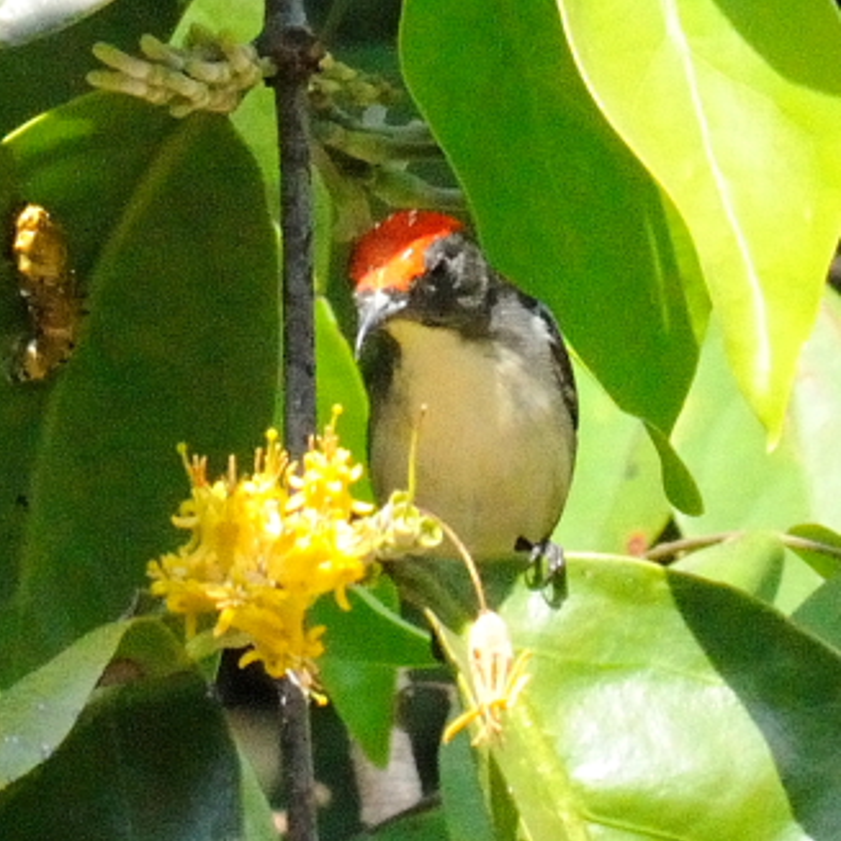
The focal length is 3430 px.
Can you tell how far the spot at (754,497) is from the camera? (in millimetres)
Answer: 488
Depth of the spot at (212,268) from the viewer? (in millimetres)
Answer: 360
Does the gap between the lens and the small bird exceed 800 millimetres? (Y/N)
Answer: N
